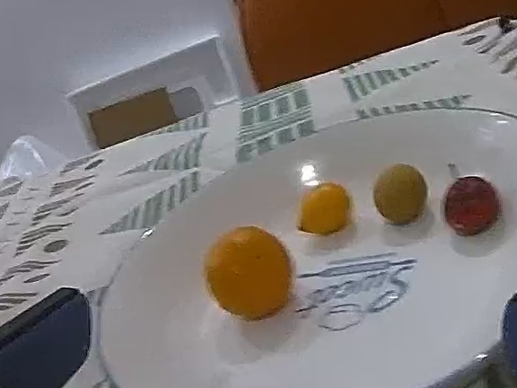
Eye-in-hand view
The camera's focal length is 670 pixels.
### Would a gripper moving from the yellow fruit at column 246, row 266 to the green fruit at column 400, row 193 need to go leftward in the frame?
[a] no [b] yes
[a] no

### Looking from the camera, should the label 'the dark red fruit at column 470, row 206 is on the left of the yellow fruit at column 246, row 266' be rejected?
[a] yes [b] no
[a] yes

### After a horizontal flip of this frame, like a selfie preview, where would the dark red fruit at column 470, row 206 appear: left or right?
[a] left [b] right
[a] left

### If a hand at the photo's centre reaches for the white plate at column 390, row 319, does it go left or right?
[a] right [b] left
[a] right

